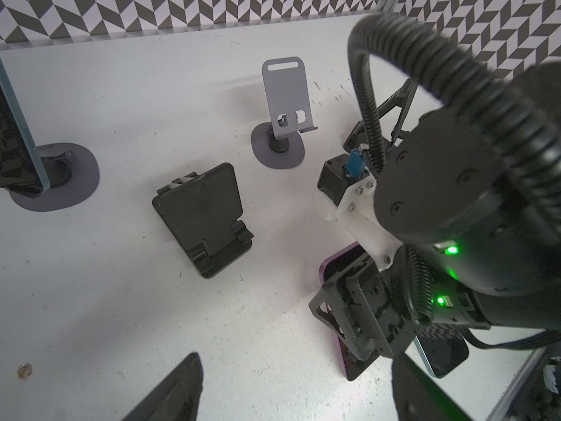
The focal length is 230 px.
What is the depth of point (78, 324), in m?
0.232
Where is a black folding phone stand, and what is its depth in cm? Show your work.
Position in the image: (198, 205)
Endpoints: (176, 239), (239, 195)
Size in pixels = √((239 - 176)² + (239 - 195)²) = 77 px
Actual size ≈ 7.2 cm
Depth = focal length × actual size / size in pixels = 230 × 7.2 / 77 = 21.5 cm
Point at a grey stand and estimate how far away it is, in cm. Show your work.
Position in the image: (74, 185)
Endpoints: (40, 211), (79, 145)
Size in pixels = √((79 - 40)² + (211 - 145)²) = 77 px
Actual size ≈ 8.5 cm
Depth = focal length × actual size / size in pixels = 230 × 8.5 / 77 = 25.4 cm
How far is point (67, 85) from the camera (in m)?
0.315
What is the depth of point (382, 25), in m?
0.069
